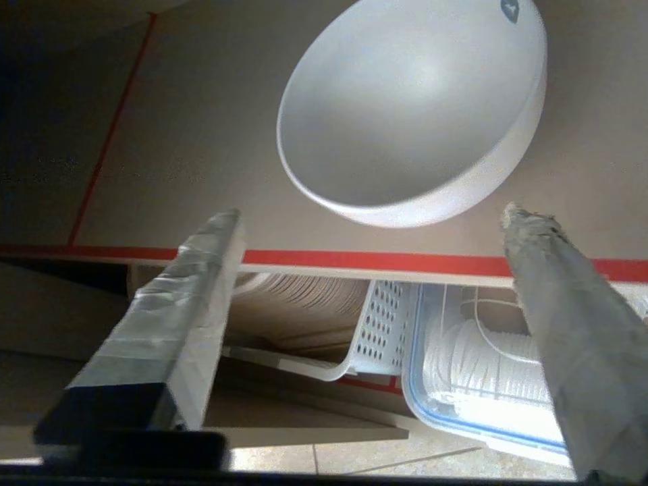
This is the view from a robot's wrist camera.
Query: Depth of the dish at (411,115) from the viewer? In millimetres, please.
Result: The depth is 215 mm.
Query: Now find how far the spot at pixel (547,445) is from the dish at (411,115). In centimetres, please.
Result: Looks like 27.4 cm.
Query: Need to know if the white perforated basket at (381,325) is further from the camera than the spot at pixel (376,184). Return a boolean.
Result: true
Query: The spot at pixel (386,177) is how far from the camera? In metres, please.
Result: Roughly 0.205 m from the viewpoint.
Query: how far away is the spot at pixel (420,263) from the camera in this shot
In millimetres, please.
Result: The camera is 211 mm from the spot at pixel (420,263).
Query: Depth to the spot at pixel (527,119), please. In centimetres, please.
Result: It's roughly 14.9 cm from the lens.
